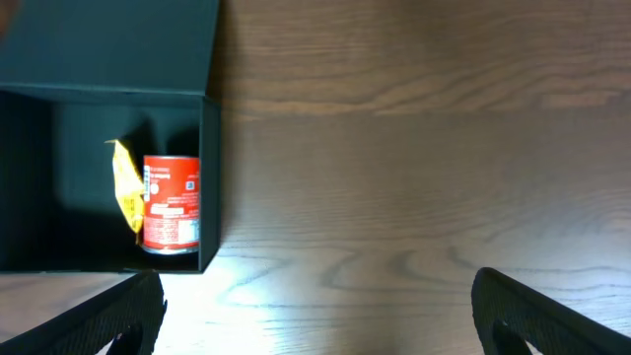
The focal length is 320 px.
### Would a gripper entering from the right border of the photo reach the yellow packet at (128, 180) sooner than one entering from the left border?
no

### To make more packing room between the gripper and the yellow packet at (128, 180), which direction should the yellow packet at (128, 180) be pushed, as seen from the camera, left or right?
left

